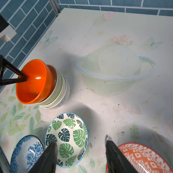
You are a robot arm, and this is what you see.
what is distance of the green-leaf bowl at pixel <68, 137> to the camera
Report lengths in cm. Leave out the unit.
28.7
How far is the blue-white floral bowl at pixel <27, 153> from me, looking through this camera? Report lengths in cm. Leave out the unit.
29.0
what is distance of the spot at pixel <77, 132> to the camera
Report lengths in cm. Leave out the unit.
28.7
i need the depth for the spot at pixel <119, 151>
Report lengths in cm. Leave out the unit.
7.8
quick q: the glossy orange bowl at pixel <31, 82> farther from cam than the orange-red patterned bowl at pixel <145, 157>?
Yep
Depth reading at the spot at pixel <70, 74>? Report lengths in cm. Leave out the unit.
38.9
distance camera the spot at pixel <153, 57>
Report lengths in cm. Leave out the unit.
32.8
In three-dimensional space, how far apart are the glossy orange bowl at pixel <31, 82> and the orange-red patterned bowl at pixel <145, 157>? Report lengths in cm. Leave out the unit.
34.3
